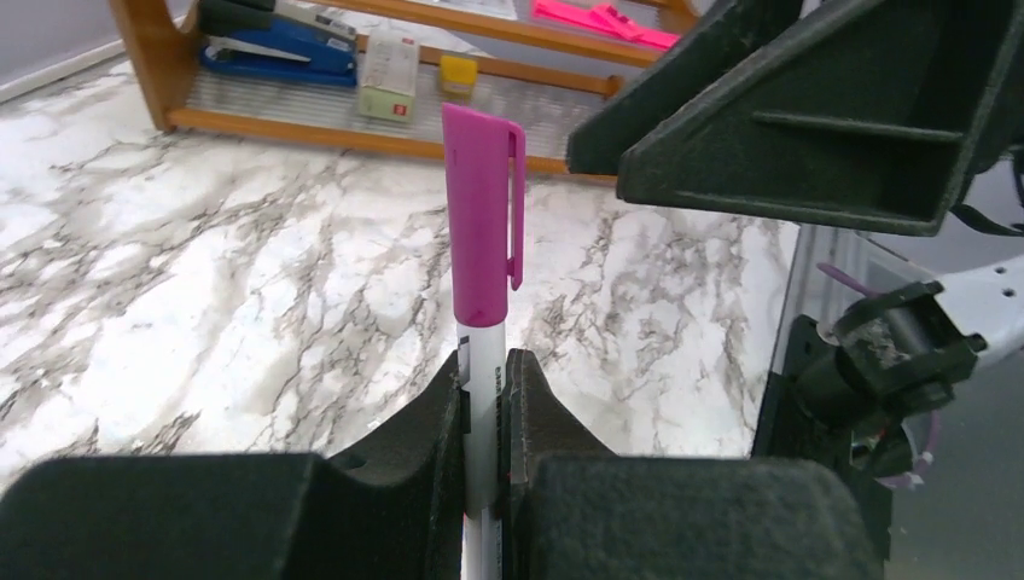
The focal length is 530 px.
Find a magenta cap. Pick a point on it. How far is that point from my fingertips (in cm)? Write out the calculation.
Where the fingertips would meet: pixel (491, 362), depth ≈ 14.9 cm
Magenta cap: pixel (484, 139), depth ≈ 8.9 cm
Forward = object depth - fingertip depth = 8.9 - 14.9 = -6.0 cm
Right of the fingertips ≈ 0.2 cm
Down from the fingertips ≈ -4.5 cm
Total distance = √(forward² + right² + down²) = √((-6.0)² + 0.2² + (-4.5)²) = 7.5 cm
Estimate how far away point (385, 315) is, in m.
0.43
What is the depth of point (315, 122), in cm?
52.1
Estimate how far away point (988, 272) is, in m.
0.37
